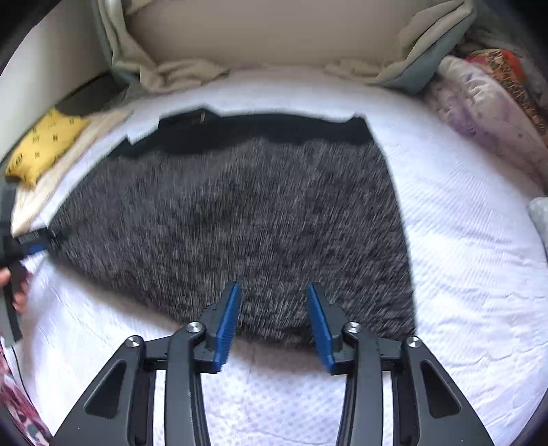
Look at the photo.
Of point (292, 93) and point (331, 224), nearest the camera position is point (331, 224).
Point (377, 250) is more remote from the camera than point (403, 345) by 86 millimeters.
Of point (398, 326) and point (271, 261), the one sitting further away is point (271, 261).
